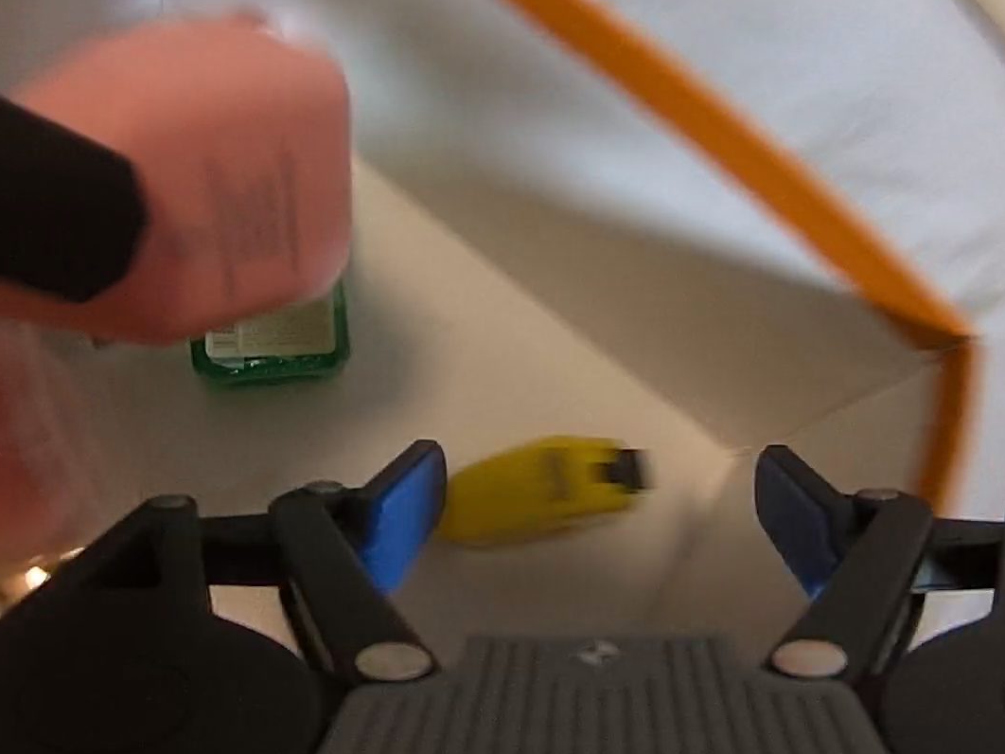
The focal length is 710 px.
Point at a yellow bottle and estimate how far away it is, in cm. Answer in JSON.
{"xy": [533, 489], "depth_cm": 16.9}
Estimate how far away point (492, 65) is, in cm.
17.7
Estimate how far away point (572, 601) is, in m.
0.20
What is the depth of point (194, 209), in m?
0.08
